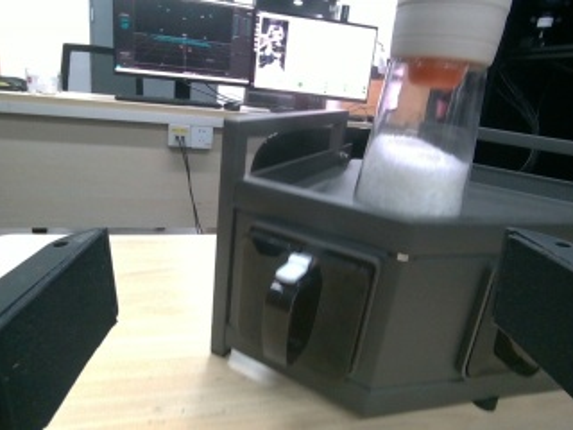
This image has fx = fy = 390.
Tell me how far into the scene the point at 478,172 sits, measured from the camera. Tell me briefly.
Maybe 410 millimetres.
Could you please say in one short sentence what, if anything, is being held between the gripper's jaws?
The gripper doesn't appear to be holding anything.
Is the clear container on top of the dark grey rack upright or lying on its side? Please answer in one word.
Upright
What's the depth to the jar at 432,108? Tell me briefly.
Maybe 223 millimetres.
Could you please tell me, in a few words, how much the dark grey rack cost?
Sorry, the photo can't show that.
